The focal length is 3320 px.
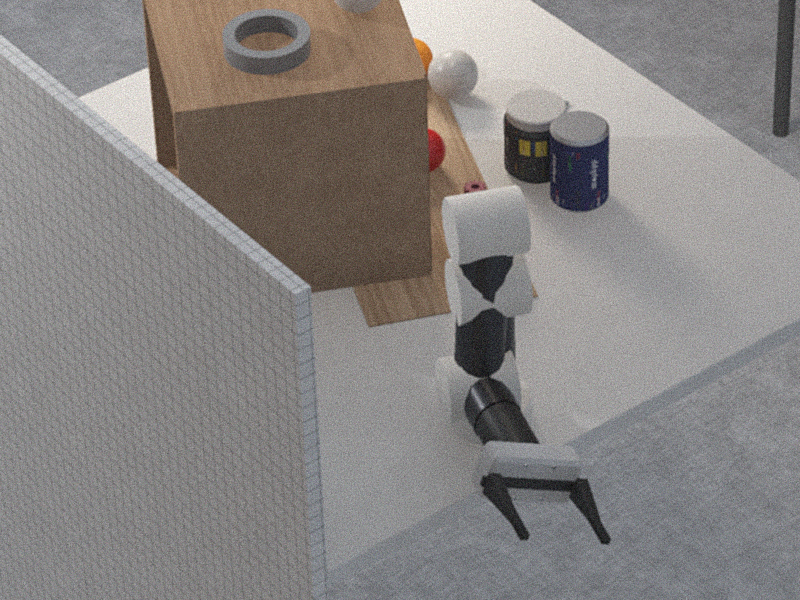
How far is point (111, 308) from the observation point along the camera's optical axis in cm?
379.6

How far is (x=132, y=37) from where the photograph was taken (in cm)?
593.4

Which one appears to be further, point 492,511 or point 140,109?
point 492,511

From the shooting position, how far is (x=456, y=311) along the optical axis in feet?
12.265

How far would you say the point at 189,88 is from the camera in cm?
389.6

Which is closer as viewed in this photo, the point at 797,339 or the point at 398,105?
the point at 398,105

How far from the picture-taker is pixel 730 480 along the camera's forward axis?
4953mm

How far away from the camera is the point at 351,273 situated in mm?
4053

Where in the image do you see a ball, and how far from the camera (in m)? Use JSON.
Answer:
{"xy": [453, 74], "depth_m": 4.327}

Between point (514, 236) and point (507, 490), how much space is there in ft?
0.936

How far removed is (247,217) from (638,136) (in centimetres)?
60.2

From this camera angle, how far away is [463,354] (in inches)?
147.58

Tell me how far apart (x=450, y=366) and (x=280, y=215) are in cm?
34.4

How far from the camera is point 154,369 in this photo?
3766 millimetres

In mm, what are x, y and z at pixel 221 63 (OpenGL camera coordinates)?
(-211, 280, -3935)

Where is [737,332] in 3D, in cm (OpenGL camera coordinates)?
(40.4, -3.9, -397.9)

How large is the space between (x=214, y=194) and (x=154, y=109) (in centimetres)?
28.7

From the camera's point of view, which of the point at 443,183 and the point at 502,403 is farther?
the point at 443,183
